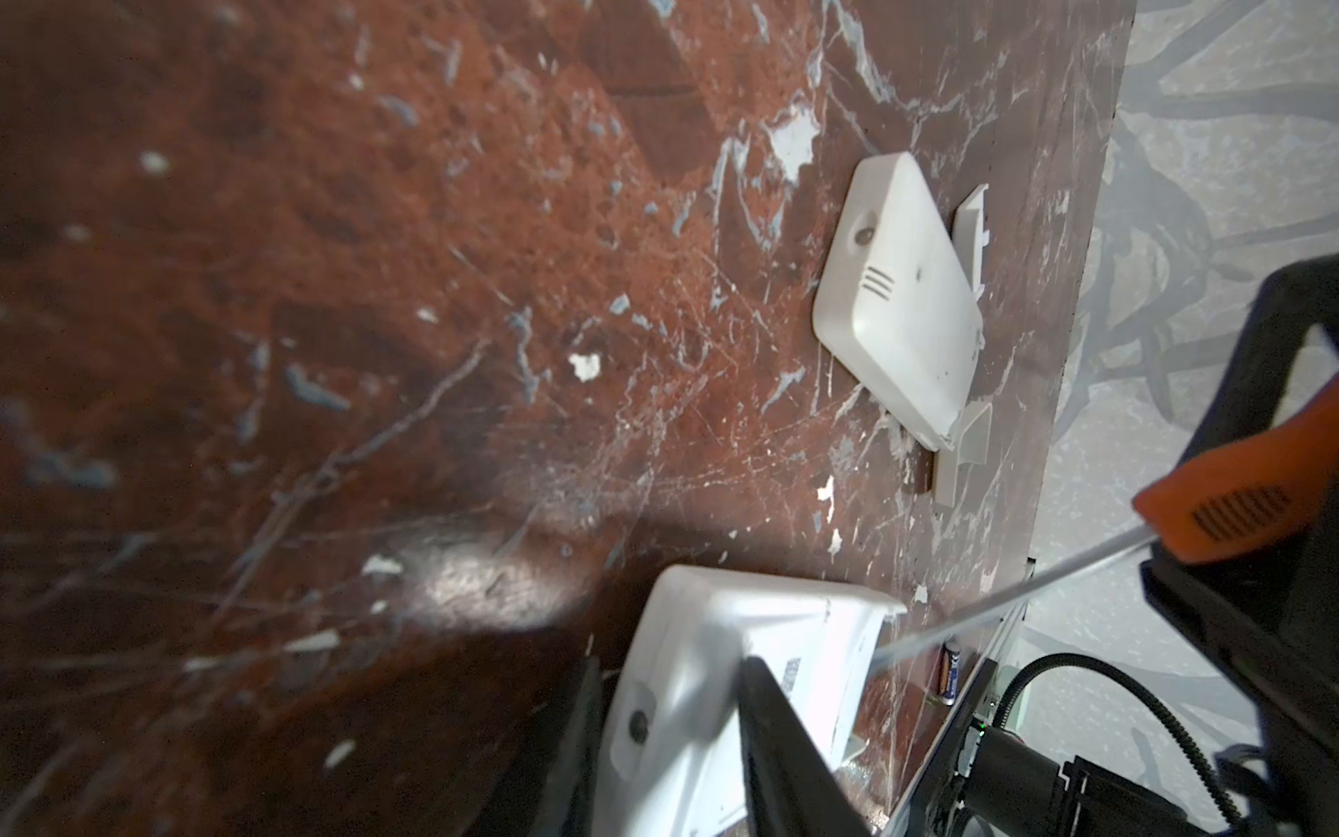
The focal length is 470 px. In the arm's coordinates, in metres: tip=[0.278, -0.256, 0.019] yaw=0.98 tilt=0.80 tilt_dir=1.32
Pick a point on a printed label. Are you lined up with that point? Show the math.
Printed label: pixel (790, 667)
Spot straight below the gripper: (663, 688)
Error right in the picture ≈ 0.030 m
Error up in the picture ≈ -0.007 m, after correcting for the viewing angle (in raw pixels, the point is above the landing spot)
Picture right, in the arm's axes = (cos(yaw), sin(yaw)) = (cos(0.98), sin(0.98)) = (0.557, 0.830)
Picture up, in the arm's axes = (-sin(yaw), cos(yaw)) = (-0.830, 0.557)
Move = error right * picture right + error up * picture up = 0.030 * (0.557, 0.830) + (-0.007) * (-0.830, 0.557) = (0.023, 0.021) m
Target = tip + move = (0.278, -0.256) + (0.023, 0.021) = (0.301, -0.235) m
Length of the move = sqrt(0.023^2 + 0.021^2) = 0.031 m
Lined up (within 0.02 m)? 0.031 >= 0.02, so no
